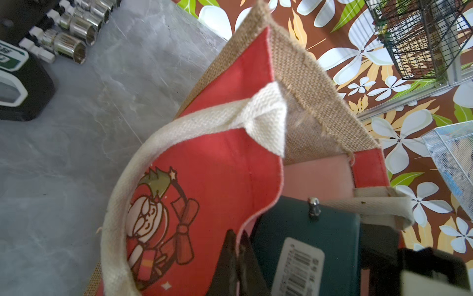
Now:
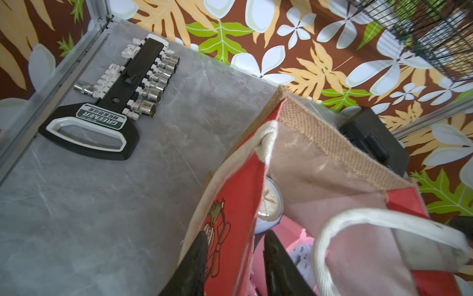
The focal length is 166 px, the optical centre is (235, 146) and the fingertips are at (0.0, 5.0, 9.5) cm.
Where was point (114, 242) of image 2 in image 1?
[8, 244]
